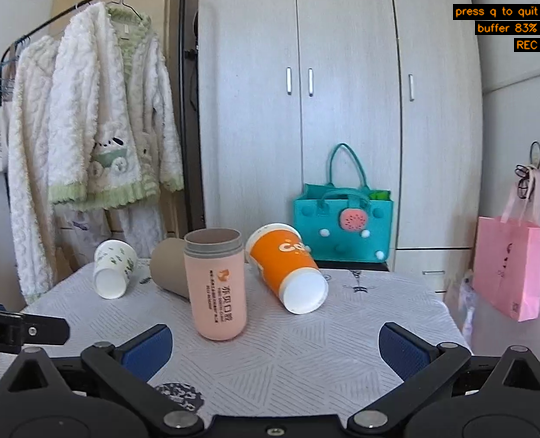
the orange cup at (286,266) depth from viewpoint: 39.7 centimetres
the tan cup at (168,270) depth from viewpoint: 41.3 centimetres
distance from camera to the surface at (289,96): 105.7 centimetres
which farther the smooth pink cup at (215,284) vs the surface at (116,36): the surface at (116,36)
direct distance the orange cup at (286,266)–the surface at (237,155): 78.9 centimetres
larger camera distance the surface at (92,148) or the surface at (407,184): the surface at (407,184)
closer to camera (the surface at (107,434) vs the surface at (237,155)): the surface at (107,434)
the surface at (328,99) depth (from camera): 104.9 centimetres
